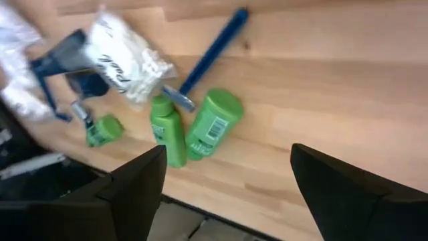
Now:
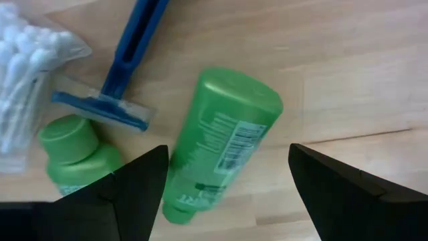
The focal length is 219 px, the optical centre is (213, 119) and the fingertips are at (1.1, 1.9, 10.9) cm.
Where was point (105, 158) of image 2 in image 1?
[173, 118]
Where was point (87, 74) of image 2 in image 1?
[174, 82]
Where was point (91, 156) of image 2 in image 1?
[168, 116]
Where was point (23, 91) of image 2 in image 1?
[150, 83]
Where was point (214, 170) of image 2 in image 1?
[206, 135]
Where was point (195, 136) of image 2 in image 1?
[200, 117]
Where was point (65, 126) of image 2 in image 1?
[162, 100]
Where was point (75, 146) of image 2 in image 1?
[163, 110]
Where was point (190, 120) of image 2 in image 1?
[200, 110]
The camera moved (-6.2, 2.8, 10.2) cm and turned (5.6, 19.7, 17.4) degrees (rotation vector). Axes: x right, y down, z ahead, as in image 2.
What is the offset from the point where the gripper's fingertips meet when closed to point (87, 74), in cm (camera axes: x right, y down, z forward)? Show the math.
In image 1: (174, 82)
Lens distortion: small
Corrected for the turn = (174, 82) rotated by (-5.6, -19.7, -17.4) degrees = (82, 127)
Disparity in y = 127 - 74 = 53 px
Pixels from centre = 127 - 119 = 8 px
Depth = (focal length × move down - pixels from centre × move ahead) / disparity = (219 × 2.8 - 8 × 10.2) / 53 = (613.2 - 81.6) / 53 = 531.6 / 53 = 10.0 cm
Right of the camera = (x - centre x) × depth / focal length = (87 - 213) × 10.0 / 219 = -5.8 cm
Down from the camera = (y - centre y) × depth / focal length = (74 - 119) × 10.0 / 219 = -2.1 cm
From the fingertips = (right, down, depth) - fingertips = (-5.8, -2.1, 10.0) - (1.1, 1.9, 10.9) = (-6.9, -4.0, -0.9) cm
If I closed now, would that point be between the fingertips? no
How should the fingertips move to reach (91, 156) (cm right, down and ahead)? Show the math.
In image 1: (168, 116)
Lens distortion: small
Corrected for the turn = (168, 116) rotated by (-5.6, -19.7, -17.4) degrees = (85, 167)
Disparity in y = 167 - 156 = 11 px
Pixels from centre = 167 - 119 = 48 px
Depth = (focal length × move down - pixels from centre × move ahead) / disparity = (219 × 2.8 - 48 × 10.2) / 11 = (613.2 - 489.6) / 11 = 123.6 / 11 = 11.2 cm
Right of the camera = (x - centre x) × depth / focal length = (91 - 213) × 11.2 / 219 = -6.2 cm
Down from the camera = (y - centre y) × depth / focal length = (156 - 119) × 11.2 / 219 = 1.9 cm
From the fingertips = (right, down, depth) - fingertips = (-6.2, 1.9, 11.2) - (1.1, 1.9, 10.9) = (-7.3, 0.0, 0.3) cm
If I closed now, would that point be between the fingertips? no
